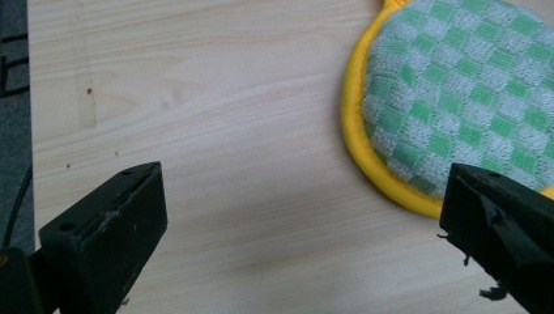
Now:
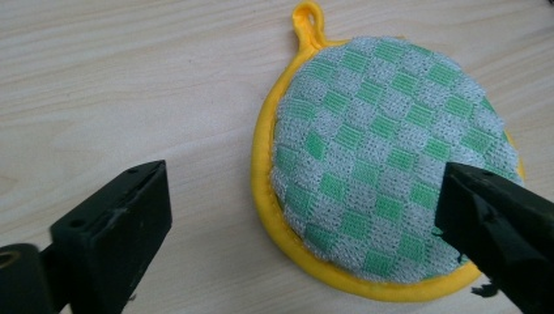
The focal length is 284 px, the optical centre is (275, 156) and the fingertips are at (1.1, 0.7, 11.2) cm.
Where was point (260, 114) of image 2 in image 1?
[351, 55]
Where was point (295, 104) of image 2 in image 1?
[390, 42]
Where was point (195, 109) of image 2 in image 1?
[287, 54]
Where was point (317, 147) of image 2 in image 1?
[409, 77]
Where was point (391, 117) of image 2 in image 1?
[473, 59]
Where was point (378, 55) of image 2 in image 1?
[463, 7]
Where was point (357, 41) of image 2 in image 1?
out of view
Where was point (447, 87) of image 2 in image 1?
[529, 35]
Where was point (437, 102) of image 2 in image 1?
[518, 48]
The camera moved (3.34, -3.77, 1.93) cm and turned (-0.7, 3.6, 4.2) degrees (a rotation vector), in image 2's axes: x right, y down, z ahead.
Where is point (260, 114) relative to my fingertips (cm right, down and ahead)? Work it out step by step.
In image 1: (351, 55)
Lens distortion: small
With the camera's turn undone = (351, 55) rotated by (0.7, -3.6, -4.2) degrees = (325, 48)
Shift in y = 48 − 114 = -66 px
Pixels from centre = 48 − 156 = -108 px
Depth = (focal length × move down − pixels from centre × move ahead) / shift = (284 × (-3.77) − (-108) × 1.93) / (-66) = (-1070.68 − (-208.44)) / (-66) = -862.24 / (-66) = 13.1 cm
Right of the camera = (x − centre x) × depth / focal length = (260 − 275) × 13.1 / 284 = -0.7 cm
Down from the camera = (y − centre y) × depth / focal length = (114 − 156) × 13.1 / 284 = -1.9 cm
Offset = (right, down, depth) − fingertips = (-0.7, -1.9, 13.1) − (1.1, 0.7, 11.2) = (-1.8, -2.6, 1.9) cm
If I closed now, would that point be between the fingertips? no
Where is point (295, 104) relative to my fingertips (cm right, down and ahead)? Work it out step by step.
In image 1: (390, 42)
Lens distortion: small
With the camera's turn undone = (390, 42) rotated by (0.7, -3.6, -4.2) degrees = (362, 33)
Shift in y = 33 − 104 = -71 px
Pixels from centre = 33 − 156 = -123 px
Depth = (focal length × move down − pixels from centre × move ahead) / shift = (284 × (-3.77) − (-123) × 1.93) / (-71) = (-1070.68 − (-237.39)) / (-71) = -833.29 / (-71) = 11.7 cm
Right of the camera = (x − centre x) × depth / focal length = (295 − 275) × 11.7 / 284 = 0.8 cm
Down from the camera = (y − centre y) × depth / focal length = (104 − 156) × 11.7 / 284 = -2.1 cm
Offset = (right, down, depth) − fingertips = (0.8, -2.1, 11.7) − (1.1, 0.7, 11.2) = (-0.3, -2.8, 0.5) cm
If I closed now, would that point be between the fingertips? no
